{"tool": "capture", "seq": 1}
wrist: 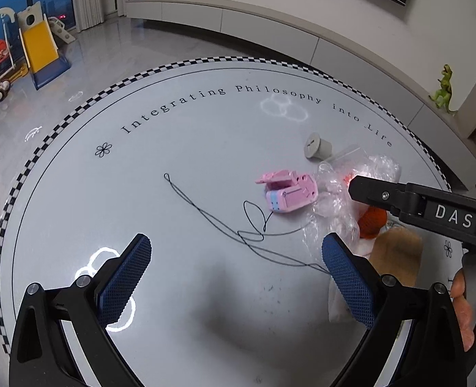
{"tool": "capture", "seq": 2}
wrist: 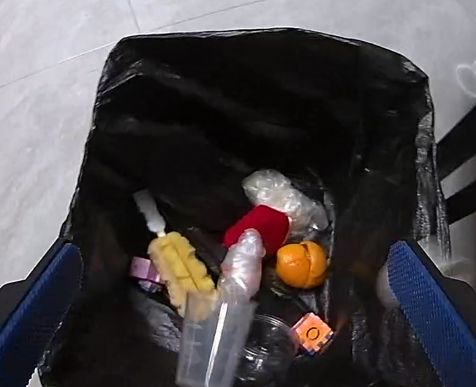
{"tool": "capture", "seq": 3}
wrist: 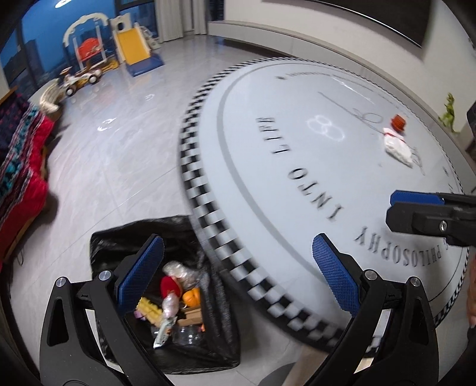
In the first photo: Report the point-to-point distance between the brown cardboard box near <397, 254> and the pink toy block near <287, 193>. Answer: ~4.7 inches
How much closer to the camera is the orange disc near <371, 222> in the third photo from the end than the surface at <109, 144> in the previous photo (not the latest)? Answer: 6.1 inches
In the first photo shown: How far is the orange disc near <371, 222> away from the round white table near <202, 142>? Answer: ~8.1 inches
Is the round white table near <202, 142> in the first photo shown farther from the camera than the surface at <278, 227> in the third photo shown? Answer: yes
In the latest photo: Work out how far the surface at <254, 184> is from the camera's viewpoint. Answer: ~8.0 inches
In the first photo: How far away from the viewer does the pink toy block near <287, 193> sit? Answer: ~7.0 inches
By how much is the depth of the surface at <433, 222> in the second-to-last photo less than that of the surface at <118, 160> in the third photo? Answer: 19.0 inches
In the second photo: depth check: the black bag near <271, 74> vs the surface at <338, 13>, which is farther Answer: the surface at <338, 13>
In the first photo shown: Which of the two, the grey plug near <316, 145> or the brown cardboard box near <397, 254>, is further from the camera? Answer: the grey plug
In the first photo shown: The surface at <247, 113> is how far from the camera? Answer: ~10.9 inches
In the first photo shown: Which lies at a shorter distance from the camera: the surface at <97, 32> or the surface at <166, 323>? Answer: the surface at <166, 323>
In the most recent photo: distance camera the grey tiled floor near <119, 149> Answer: ~31.7 inches
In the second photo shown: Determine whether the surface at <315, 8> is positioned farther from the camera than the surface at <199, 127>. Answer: yes
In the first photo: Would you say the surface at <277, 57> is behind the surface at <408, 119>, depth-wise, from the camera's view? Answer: yes
